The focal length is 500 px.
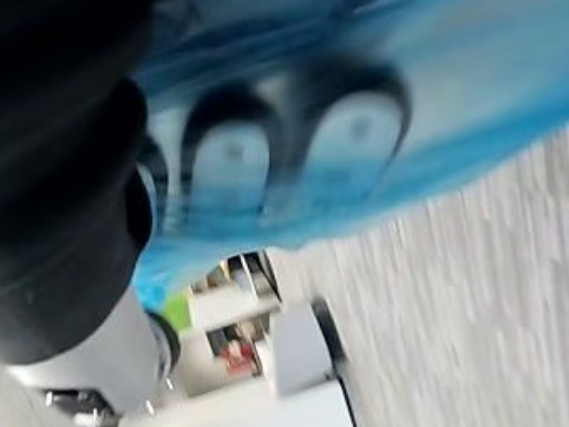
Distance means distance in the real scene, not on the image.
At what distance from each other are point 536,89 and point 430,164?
0.036 metres

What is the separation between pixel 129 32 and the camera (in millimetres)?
50

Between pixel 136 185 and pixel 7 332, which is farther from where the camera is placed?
pixel 136 185

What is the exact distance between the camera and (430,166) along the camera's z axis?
0.098 metres

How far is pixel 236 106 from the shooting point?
0.300 feet

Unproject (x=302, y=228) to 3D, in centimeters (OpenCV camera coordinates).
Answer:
(0.3, 0.3, 10.9)

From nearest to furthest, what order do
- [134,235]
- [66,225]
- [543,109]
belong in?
[66,225] → [134,235] → [543,109]

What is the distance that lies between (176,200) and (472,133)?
6.3cm

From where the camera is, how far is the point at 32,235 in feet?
0.193

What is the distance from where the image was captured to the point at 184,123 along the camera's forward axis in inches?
3.67

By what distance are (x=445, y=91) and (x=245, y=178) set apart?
39mm

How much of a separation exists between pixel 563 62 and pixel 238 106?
6.8 centimetres

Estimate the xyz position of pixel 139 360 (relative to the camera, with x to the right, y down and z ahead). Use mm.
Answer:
(-31, 32, 106)

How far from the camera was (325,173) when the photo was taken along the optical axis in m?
0.100

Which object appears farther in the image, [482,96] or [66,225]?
[482,96]

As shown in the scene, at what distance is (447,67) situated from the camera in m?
0.094

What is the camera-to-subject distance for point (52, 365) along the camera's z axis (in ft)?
0.282

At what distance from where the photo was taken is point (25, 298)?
6.8 centimetres

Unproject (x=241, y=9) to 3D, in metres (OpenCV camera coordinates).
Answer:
(-0.006, -0.026, 0.065)

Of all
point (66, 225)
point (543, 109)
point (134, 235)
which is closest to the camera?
point (66, 225)

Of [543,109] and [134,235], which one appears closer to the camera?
[134,235]

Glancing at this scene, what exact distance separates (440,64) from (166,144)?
49 mm

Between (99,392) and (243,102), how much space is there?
6.5 centimetres
